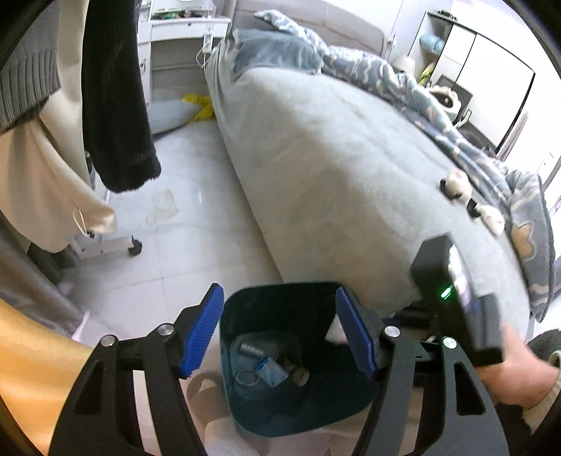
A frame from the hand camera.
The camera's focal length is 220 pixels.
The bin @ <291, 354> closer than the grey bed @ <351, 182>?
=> no
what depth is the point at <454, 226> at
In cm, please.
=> It's about 25.0 centimeters away.
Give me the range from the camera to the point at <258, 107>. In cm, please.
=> Approximately 55.3 centimeters.
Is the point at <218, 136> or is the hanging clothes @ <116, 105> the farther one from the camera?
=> The point at <218, 136> is further away.
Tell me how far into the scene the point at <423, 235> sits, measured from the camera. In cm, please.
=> Close to 23.5 centimeters.
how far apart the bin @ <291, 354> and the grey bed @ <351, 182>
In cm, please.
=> It's about 42.3 centimeters.
